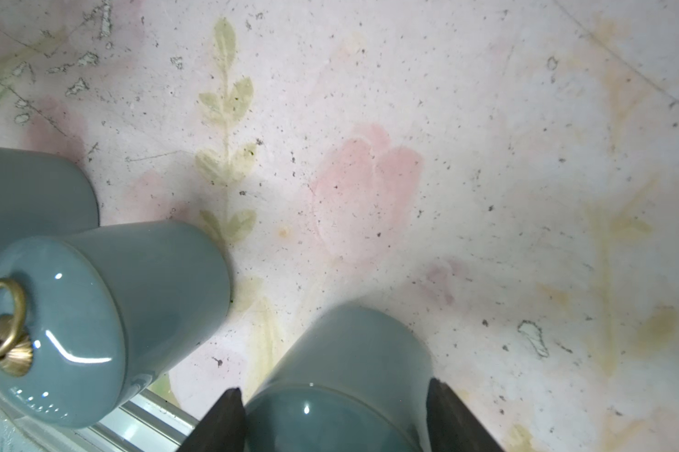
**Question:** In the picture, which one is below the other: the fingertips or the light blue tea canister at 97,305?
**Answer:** the fingertips

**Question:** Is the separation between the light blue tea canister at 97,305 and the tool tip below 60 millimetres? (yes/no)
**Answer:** no

